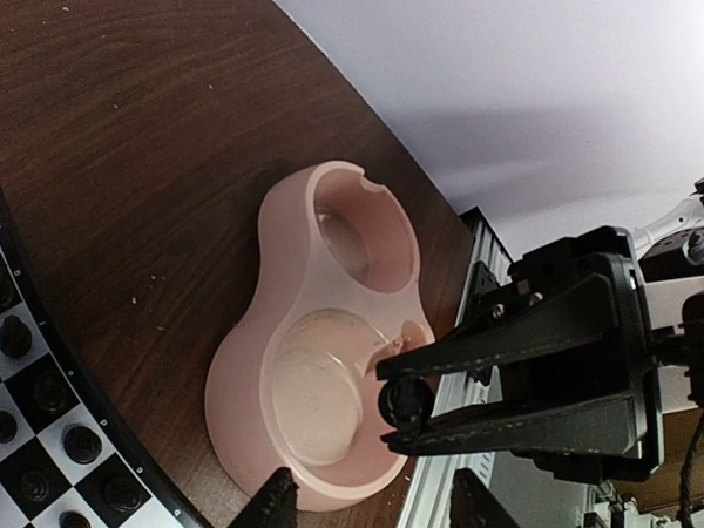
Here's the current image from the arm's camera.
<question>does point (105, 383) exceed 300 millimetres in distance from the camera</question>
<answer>No.</answer>
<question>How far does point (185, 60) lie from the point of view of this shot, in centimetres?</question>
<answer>Around 33.4 centimetres.</answer>
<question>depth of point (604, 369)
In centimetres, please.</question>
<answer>Around 11.4 centimetres.</answer>
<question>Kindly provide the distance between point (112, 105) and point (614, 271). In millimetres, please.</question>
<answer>Around 343 millimetres.</answer>
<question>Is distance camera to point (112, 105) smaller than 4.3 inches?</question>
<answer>No.</answer>
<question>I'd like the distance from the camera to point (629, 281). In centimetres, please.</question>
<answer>Around 11.8 centimetres.</answer>
